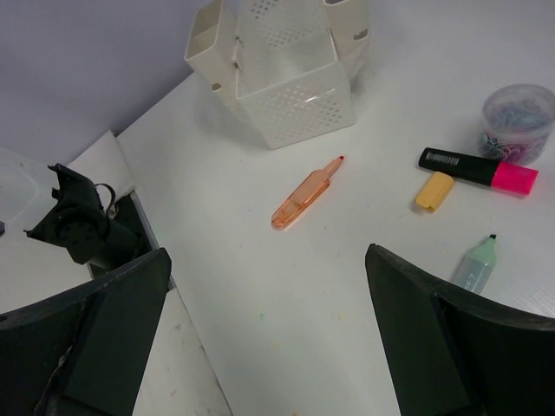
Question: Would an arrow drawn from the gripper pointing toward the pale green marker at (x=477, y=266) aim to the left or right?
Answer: right

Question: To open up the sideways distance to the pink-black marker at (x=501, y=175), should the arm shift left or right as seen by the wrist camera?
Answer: left

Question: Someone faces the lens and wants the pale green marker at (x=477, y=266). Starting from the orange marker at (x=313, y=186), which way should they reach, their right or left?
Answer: left

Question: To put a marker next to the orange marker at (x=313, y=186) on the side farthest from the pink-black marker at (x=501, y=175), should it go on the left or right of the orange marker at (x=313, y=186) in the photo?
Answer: left

